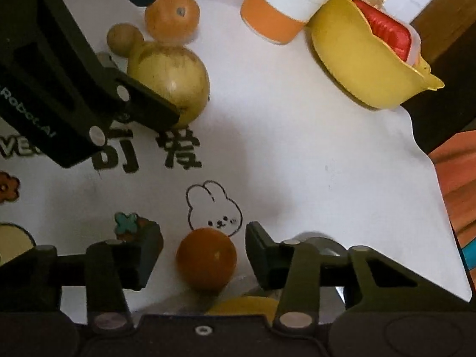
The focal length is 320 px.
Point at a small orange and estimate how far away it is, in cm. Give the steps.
Position in the image: (205, 256)
Edge pixels: (190, 286), (222, 232)
Size in the image = √((222 − 190)² + (286 − 232)²) = 63 px
Real size ≈ 3.3 cm
Distance = focal length × real size ÷ size in the image = 320 × 3.3 ÷ 63 = 16.8 cm
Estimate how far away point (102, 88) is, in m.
0.108
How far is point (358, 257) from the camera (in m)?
0.082
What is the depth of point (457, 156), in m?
0.540
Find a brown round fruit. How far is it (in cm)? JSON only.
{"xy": [123, 37], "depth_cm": 22.0}
